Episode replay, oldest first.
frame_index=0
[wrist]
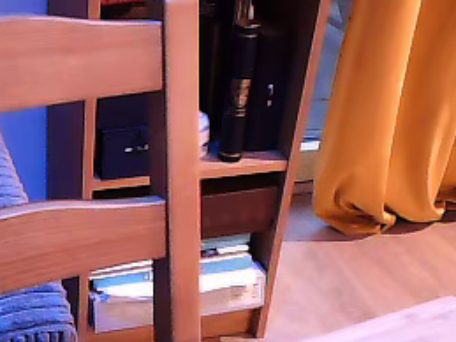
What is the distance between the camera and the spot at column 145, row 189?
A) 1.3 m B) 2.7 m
A) 1.3 m
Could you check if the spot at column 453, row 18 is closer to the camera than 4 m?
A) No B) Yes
B) Yes
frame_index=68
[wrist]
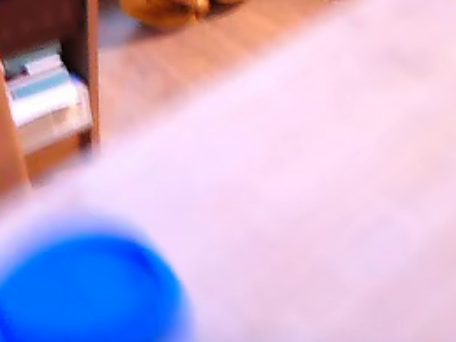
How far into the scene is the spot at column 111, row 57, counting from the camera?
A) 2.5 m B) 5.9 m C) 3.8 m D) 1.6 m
D) 1.6 m
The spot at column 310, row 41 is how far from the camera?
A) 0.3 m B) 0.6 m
A) 0.3 m
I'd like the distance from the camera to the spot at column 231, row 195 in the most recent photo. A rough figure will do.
0.2 m.
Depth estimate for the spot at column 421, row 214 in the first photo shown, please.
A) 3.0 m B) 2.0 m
B) 2.0 m
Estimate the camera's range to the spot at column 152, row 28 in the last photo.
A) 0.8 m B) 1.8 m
B) 1.8 m
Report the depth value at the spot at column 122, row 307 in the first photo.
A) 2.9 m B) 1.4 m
B) 1.4 m
